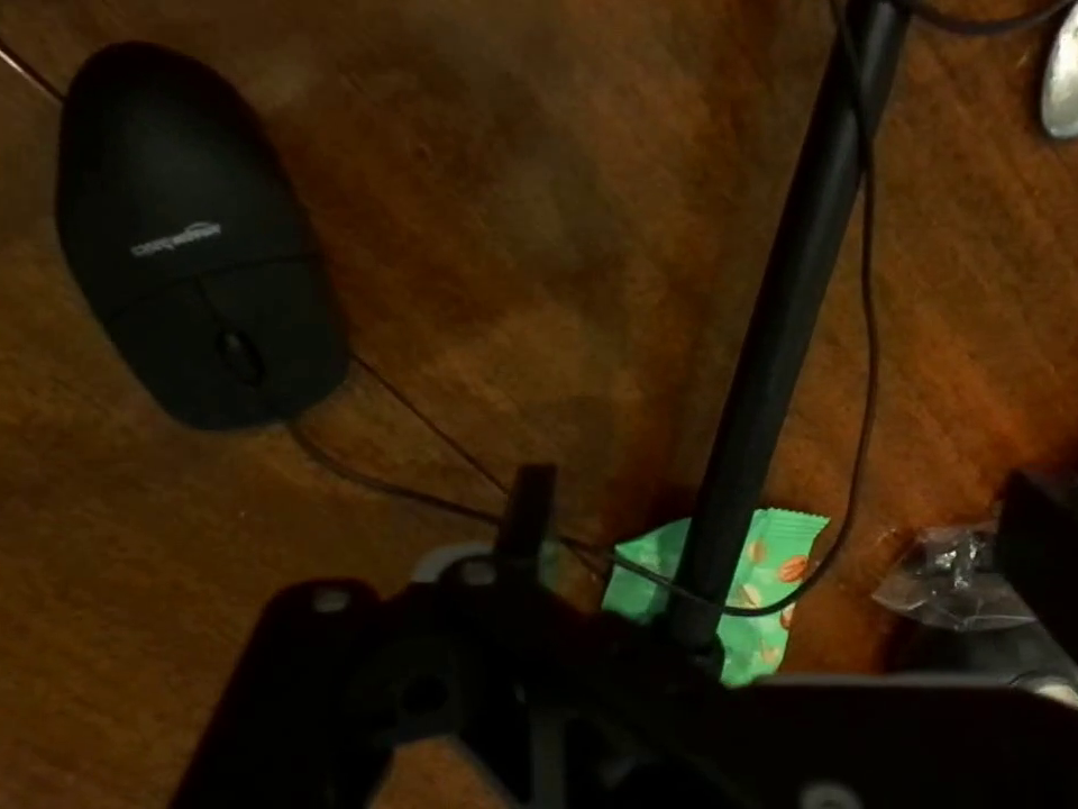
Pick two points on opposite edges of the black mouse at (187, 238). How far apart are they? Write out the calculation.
Real size ≈ 5.9 cm
Opposite edges: (82, 290), (291, 187)
Apparent size = √((291 - 82)² + (290 - 187)²) = 233 px
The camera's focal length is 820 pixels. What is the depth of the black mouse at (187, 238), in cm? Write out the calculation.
Distance = focal length × real size / apparent size = 820 × 5.9 / 233 = 20.8 cm
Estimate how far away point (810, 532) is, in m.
0.319
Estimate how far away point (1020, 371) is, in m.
0.332
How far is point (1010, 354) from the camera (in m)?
0.328
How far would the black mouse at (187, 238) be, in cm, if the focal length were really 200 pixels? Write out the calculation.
Distance = focal length × real size / apparent size = 200 × 5.9 / 233 = 5.1 cm
